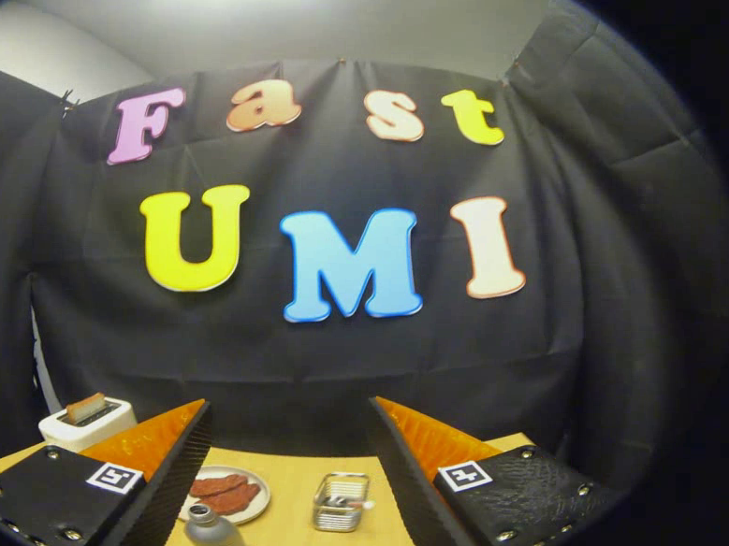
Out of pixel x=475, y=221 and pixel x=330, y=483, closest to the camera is pixel x=330, y=483.
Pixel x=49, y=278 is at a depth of 57.9 centimeters.
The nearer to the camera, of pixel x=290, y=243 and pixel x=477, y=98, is pixel x=290, y=243.
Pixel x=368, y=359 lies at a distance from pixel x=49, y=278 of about 101.8 centimeters.
